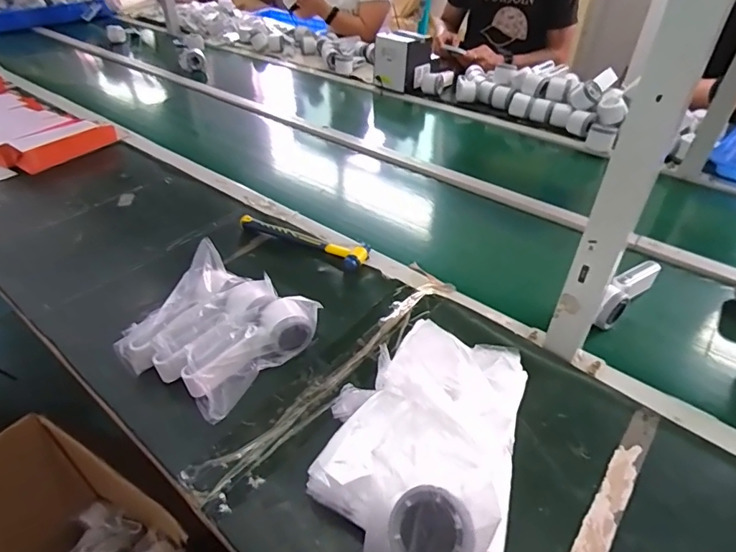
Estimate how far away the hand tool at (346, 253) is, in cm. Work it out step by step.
Edges: (241, 225), (369, 258)
Physical span across the line of sight ≈ 22.6 cm
Apparent span = √((369 − 241)² + (258 − 225)²) = 132 px
Focal length ≈ 460 px
Distance from the camera = focal length × physical span / apparent span = 460 × 22.6 / 132 = 78.8 cm
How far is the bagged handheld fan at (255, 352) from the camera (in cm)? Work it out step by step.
Edges: (196, 405), (318, 302)
Physical span across the line of sight ≈ 20.0 cm
Apparent span = √((318 − 196)² + (405 − 302)²) = 160 px
Distance from the camera = focal length × physical span / apparent span = 460 × 20.0 / 160 = 57.5 cm
